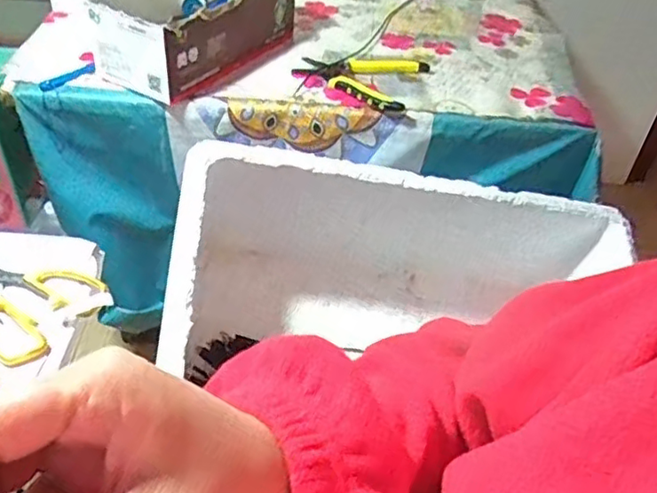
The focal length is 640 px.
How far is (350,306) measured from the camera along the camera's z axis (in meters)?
0.858

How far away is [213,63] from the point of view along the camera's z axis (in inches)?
29.92

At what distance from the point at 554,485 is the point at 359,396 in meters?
0.080

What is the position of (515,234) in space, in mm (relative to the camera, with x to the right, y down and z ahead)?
(227, -15, 783)

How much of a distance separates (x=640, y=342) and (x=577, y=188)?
60.1 centimetres

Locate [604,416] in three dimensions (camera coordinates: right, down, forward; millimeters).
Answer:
(103, 64, 240)

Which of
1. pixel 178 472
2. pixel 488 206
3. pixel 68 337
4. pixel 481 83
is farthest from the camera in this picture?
pixel 481 83

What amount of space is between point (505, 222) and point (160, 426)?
629 millimetres

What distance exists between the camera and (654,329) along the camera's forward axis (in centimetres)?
25.8

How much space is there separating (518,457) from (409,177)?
47.8cm

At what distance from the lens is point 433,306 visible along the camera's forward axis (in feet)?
2.929

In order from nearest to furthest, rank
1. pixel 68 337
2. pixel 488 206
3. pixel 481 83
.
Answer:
1. pixel 68 337
2. pixel 488 206
3. pixel 481 83

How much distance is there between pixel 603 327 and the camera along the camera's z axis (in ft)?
0.928

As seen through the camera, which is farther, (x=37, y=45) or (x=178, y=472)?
(x=37, y=45)

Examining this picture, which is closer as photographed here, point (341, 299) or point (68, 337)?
point (68, 337)

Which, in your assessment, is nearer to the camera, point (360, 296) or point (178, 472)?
point (178, 472)

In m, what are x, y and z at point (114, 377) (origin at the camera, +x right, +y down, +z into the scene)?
(-0.068, 0.041, 0.197)

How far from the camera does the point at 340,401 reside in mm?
249

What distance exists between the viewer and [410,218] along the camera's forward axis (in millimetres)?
761

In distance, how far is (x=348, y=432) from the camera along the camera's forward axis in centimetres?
24.1

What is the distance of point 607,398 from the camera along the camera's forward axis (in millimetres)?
243

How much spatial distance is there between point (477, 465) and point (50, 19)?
0.860 metres

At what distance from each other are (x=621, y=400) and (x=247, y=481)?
0.141 m
